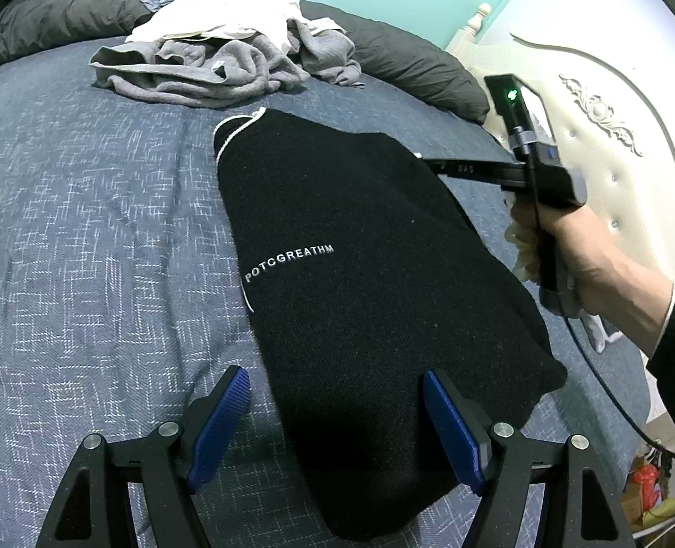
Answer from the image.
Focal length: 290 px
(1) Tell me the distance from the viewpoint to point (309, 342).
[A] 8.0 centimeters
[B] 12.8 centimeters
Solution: B
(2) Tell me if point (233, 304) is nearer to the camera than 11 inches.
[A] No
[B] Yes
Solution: B
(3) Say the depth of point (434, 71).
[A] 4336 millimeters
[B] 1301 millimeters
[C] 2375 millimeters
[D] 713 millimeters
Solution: D
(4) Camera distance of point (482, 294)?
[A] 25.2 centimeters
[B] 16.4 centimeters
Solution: B
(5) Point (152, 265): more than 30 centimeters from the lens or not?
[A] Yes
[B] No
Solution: B
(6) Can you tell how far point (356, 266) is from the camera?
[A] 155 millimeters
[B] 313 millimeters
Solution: A
